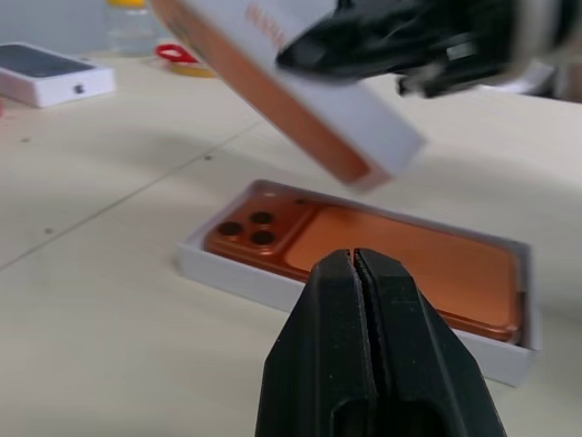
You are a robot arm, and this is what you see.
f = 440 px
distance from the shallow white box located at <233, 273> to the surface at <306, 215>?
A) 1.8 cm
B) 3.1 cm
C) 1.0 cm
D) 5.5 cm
D

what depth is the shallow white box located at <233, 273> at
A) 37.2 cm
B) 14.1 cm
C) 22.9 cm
C

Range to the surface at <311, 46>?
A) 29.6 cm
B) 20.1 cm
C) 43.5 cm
B

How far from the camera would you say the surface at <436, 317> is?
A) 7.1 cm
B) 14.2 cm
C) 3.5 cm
A

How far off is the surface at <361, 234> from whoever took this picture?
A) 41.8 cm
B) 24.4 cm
B

